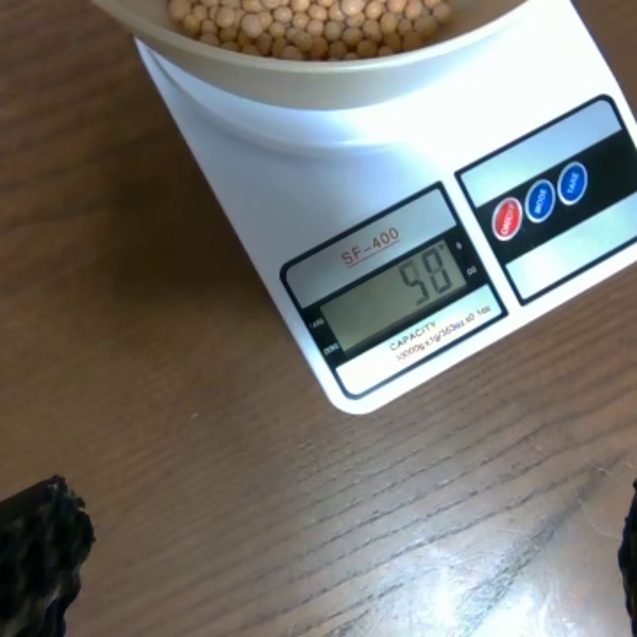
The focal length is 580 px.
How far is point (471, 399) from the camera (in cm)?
22.3
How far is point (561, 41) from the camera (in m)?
0.217
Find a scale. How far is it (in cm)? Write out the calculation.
Pixel: (436, 209)
Edges: (239, 235), (594, 42)
Apparent size = √((594 − 239)² + (235 − 42)²) = 404 px
Physical size ≈ 15.3 cm
Distance from the camera = focal length × physical size / apparent size = 580 × 15.3 / 404 = 22.0 cm
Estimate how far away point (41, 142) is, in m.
0.212
